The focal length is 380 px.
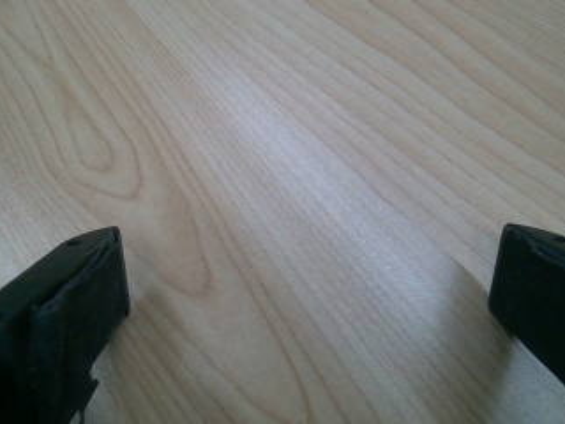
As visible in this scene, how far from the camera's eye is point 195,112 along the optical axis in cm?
12.4

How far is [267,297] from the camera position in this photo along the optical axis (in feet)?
0.32

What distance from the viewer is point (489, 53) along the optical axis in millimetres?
140

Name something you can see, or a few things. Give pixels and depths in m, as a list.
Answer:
- wood grain (288, 212): 0.108 m

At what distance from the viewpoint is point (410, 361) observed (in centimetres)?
9.1

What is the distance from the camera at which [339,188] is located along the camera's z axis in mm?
112

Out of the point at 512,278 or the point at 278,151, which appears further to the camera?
the point at 278,151

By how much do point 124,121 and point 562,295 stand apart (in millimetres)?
122

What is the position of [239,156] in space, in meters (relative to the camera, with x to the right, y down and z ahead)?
(-0.013, -0.017, 0.117)

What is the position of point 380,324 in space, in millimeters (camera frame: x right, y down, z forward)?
(24, 28, 95)

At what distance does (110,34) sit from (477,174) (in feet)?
0.45

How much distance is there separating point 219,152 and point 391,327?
6.9cm

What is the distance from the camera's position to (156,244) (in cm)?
10.3

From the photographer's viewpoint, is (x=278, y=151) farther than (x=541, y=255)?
Yes

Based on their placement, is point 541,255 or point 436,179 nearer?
point 541,255

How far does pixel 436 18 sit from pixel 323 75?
0.05 meters

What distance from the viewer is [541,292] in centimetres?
7.5

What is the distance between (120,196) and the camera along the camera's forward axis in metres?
0.11
